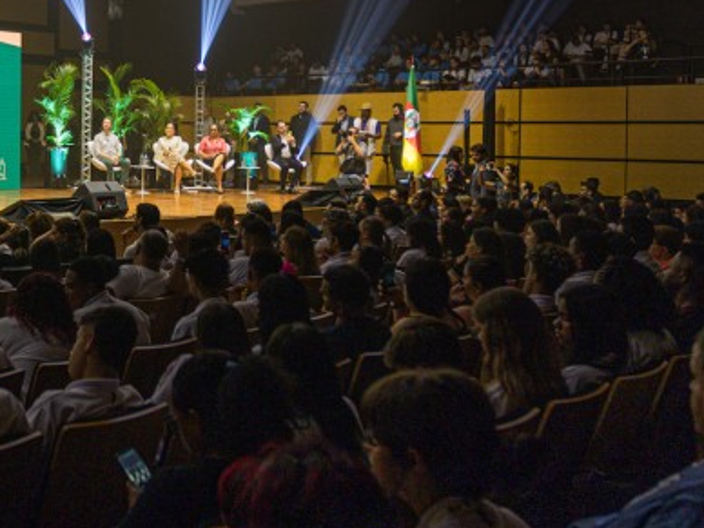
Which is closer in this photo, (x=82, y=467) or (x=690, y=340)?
(x=82, y=467)

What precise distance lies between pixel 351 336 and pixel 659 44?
14907mm

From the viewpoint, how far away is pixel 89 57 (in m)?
14.2

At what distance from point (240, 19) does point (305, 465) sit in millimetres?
21655

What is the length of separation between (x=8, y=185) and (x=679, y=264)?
1350cm

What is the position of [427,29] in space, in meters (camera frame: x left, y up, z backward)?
(-1.37, 4.39, -19.72)

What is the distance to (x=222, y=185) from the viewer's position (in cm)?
1711

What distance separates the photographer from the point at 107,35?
790 inches

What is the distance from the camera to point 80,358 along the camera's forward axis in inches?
107

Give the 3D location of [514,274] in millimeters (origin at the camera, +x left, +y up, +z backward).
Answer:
(-881, -60, -5860)

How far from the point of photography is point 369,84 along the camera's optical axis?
59.9ft

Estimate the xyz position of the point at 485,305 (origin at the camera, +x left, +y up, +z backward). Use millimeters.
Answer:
(-348, -111, -2819)

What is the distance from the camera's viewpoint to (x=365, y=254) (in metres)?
4.86

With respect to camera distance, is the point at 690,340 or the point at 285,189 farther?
the point at 285,189

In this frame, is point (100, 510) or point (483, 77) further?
point (483, 77)

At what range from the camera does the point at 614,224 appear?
335 inches

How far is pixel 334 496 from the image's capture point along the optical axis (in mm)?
1072

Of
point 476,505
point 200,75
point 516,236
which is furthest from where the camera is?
point 200,75

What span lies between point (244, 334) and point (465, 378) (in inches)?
58.9

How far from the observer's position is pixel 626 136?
51.0 feet

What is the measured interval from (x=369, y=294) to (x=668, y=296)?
1.18m

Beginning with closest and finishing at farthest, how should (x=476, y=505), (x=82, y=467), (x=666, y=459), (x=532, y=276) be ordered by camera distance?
(x=476, y=505), (x=82, y=467), (x=666, y=459), (x=532, y=276)

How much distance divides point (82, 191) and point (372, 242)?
607cm
